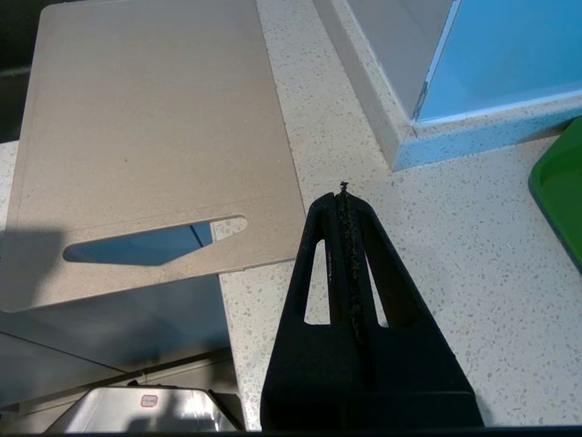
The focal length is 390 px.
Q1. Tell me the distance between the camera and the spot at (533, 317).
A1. 11.6 inches

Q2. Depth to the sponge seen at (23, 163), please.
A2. I can't find the sponge in this picture.

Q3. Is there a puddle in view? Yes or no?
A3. no

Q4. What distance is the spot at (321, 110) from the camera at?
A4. 15.6 inches

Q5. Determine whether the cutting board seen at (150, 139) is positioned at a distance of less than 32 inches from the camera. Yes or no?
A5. yes

